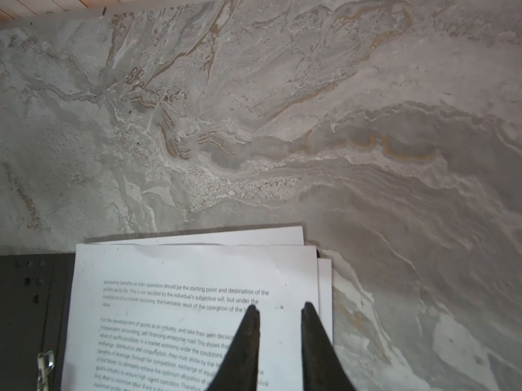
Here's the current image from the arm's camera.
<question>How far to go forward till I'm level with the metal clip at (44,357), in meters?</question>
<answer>approx. 0.053 meters</answer>
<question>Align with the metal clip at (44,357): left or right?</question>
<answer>left</answer>
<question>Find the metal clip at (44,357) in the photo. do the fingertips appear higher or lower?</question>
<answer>higher</answer>
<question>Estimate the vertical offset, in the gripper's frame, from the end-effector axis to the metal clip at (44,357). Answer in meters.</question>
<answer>0.125 meters down</answer>
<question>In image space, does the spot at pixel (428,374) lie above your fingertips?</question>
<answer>no</answer>
